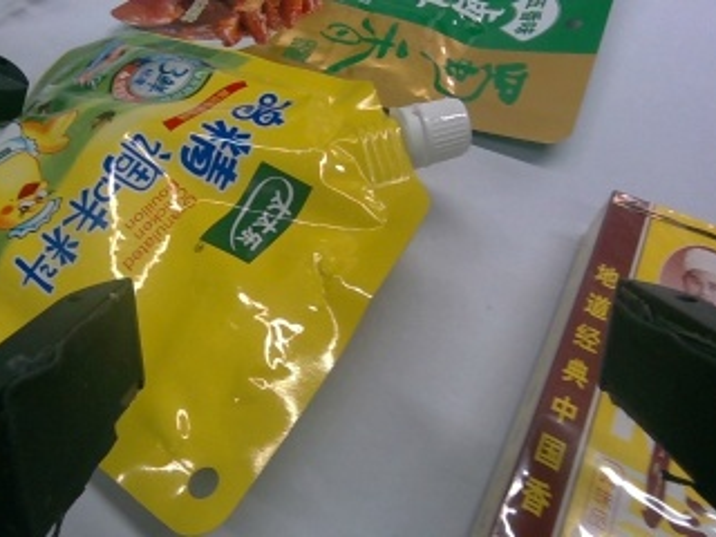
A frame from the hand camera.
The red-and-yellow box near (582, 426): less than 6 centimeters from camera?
Nope.

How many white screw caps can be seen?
Just one.

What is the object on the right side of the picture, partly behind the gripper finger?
It is a yellow and dark red box with Chinese writing down its side.

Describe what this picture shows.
Between two dark gripper fingers, a yellow spouted pouch of chicken bouillon seasoning, a green and gold food packet and a yellow and dark red box lie on a whitish surface.

